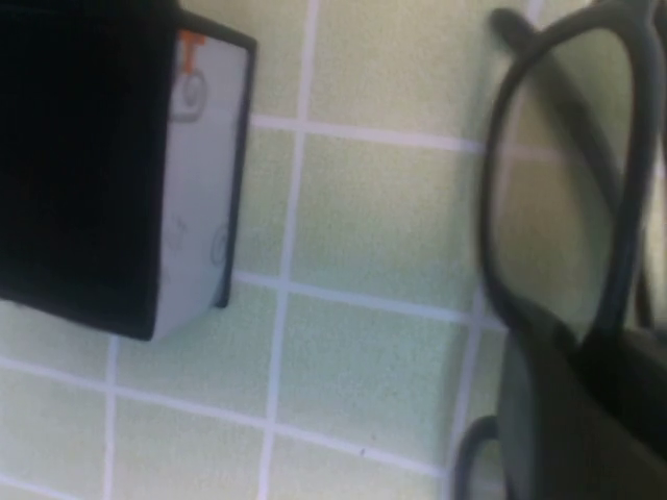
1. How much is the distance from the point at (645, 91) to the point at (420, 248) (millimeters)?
Somewhere around 57 mm.
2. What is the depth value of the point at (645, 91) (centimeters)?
About 12.3 cm from the camera.
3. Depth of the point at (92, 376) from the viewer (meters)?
0.183 m from the camera.
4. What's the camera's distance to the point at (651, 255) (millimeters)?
It's roughly 140 mm from the lens.
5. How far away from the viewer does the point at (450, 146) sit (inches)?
5.7 in.
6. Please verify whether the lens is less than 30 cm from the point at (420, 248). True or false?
true
